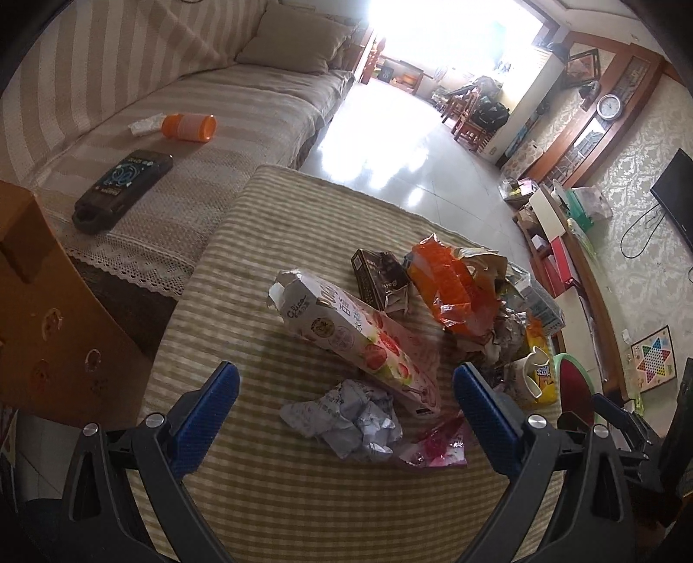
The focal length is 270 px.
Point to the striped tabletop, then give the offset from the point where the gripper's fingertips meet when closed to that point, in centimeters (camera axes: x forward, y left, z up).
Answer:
(269,476), offset (2.8, 5.8, -10.4)

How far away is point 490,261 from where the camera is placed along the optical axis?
22.8 centimetres

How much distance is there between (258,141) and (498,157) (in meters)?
3.040

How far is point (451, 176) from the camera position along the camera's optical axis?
67.29 inches

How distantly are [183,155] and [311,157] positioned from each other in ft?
3.064

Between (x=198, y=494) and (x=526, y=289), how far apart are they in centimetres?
45.8

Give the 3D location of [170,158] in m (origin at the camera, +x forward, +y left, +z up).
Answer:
(0.339, 0.302, 0.228)

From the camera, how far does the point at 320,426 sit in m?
0.162

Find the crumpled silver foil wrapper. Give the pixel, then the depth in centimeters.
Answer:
[346, 416], 16.5 centimeters

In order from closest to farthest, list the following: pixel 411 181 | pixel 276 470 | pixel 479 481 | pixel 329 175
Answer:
1. pixel 276 470
2. pixel 479 481
3. pixel 329 175
4. pixel 411 181

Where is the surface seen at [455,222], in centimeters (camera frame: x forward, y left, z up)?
(134.3, -59.4, 38.2)

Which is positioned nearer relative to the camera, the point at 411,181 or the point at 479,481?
the point at 479,481

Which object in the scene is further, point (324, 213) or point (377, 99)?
point (377, 99)

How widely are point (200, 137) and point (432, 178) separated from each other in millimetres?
1489

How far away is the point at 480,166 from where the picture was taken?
220.0 cm

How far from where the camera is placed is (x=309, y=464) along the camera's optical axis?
174mm

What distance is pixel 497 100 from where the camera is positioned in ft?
6.736

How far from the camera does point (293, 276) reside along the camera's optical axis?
17.0 cm

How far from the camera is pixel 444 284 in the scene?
0.228 m
